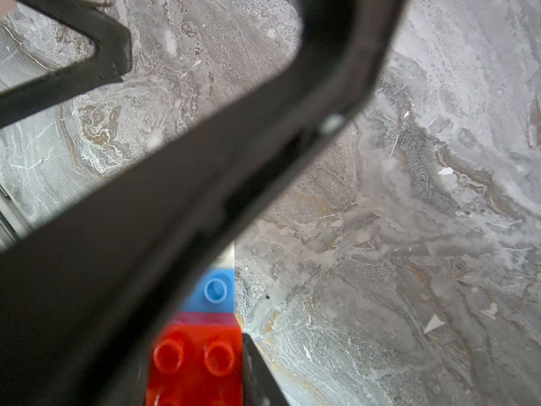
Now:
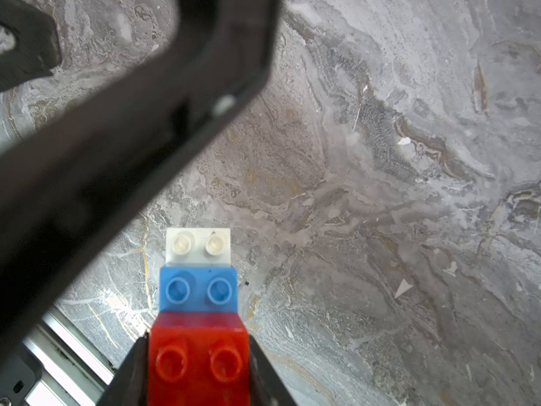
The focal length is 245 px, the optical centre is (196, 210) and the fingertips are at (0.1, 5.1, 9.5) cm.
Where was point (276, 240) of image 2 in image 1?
[301, 258]
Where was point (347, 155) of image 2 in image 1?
[382, 180]
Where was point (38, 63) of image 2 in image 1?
[112, 70]
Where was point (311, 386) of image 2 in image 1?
out of view
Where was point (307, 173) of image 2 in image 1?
[338, 195]
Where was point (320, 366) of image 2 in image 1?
[337, 392]
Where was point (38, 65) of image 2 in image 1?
[111, 72]
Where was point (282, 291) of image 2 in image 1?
[303, 309]
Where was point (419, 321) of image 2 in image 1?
[450, 362]
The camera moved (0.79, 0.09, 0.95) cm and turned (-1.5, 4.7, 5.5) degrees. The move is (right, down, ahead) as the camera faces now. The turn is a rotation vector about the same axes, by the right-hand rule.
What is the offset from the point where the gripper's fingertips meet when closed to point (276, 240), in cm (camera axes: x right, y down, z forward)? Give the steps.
Same point in image 1: (301, 258)
Lens distortion: small
Without the rotation = (301, 258) rotated by (1.5, -4.7, -5.5) degrees = (281, 241)
Shift in x = 281 - 276 = 5 px, too small to triangulate
Estimated depth: about 23.4 cm
Right of the camera = (x - centre x) * depth / focal length = (276 - 196) * 23.4 / 245 = 7.6 cm
Down from the camera = (y - centre y) * depth / focal length = (240 - 210) * 23.4 / 245 = 2.9 cm
Offset = (right, down, depth) - fingertips = (7.6, 2.9, 23.4) - (0.1, 5.1, 9.5) = (7.5, -2.2, 13.9) cm
Between the fingers? no
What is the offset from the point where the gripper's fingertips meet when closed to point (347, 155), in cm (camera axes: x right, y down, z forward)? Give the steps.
Same point in image 1: (382, 180)
Lens distortion: small
Without the rotation = (382, 180) rotated by (1.5, -4.7, -5.5) degrees = (349, 159)
Shift in y = 159 - 155 = 4 px, too small to triangulate
Estimated depth: about 24.3 cm
Right of the camera: about 15.1 cm
Down from the camera: about -5.1 cm
Offset = (right, down, depth) - fingertips = (15.1, -5.1, 24.3) - (0.1, 5.1, 9.5) = (15.0, -10.2, 14.8) cm
Between the fingers? no
